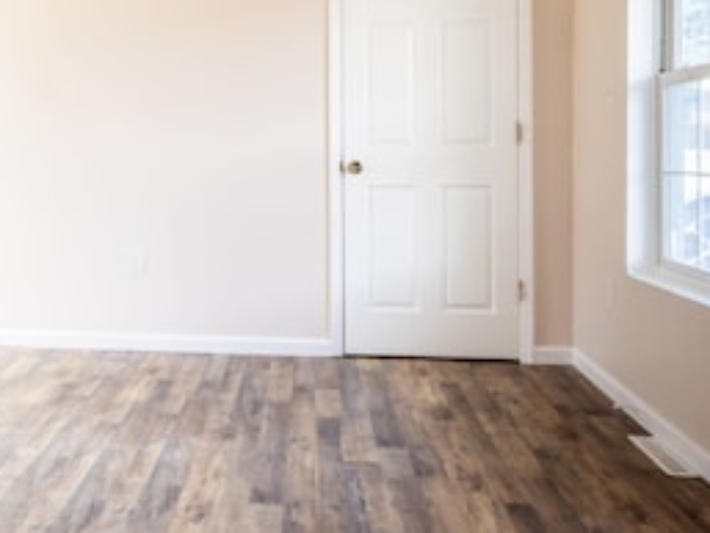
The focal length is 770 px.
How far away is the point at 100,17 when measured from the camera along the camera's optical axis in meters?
3.69

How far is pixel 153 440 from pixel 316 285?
4.60 ft

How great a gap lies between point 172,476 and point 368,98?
2.12 metres

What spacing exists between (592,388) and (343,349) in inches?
43.3

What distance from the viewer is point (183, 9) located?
12.2ft

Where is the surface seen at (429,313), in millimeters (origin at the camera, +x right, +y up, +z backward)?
(327, -211, -4038)

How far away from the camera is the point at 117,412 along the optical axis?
9.96ft

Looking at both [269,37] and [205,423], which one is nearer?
[205,423]

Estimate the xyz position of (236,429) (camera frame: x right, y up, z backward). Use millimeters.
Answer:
(-466, -604, -2972)

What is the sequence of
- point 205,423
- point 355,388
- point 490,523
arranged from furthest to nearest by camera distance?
1. point 355,388
2. point 205,423
3. point 490,523

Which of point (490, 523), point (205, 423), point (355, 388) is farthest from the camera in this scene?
point (355, 388)

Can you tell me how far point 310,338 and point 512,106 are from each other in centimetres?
151

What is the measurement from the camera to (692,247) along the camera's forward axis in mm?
3181

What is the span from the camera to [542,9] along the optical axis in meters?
3.86

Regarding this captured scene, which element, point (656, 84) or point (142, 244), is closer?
point (656, 84)

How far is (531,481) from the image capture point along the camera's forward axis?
2.72 metres

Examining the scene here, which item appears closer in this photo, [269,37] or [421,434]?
[421,434]

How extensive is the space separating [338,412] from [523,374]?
1069 millimetres

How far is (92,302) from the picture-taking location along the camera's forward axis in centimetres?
389

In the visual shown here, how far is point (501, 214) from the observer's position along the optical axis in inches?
157

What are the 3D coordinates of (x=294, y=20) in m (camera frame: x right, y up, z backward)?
(-0.31, 1.24, -3.78)

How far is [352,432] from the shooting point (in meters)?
3.03

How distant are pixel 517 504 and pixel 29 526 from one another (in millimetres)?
1424
